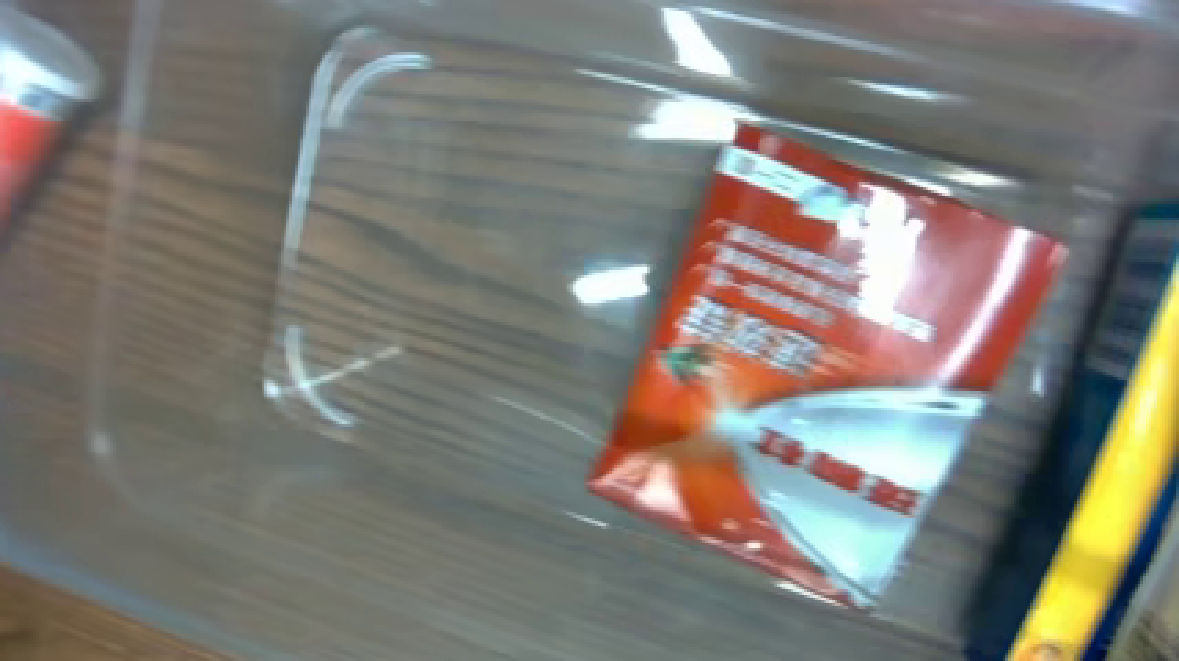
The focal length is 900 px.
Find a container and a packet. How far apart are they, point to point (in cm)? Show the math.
Container: pixel (298, 318), depth ≈ 25.3 cm
Packet: pixel (849, 312), depth ≈ 18.7 cm
Gap across the image ≈ 13.3 cm
Depth gap = 25.3 − 18.7 = 6.6 cm
Distance = √(gap across the image² + depth gap²) = √(13.3² + 6.6²) = 14.8 cm
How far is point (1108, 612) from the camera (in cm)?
18.4
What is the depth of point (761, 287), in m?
0.189
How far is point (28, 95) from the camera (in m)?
0.231
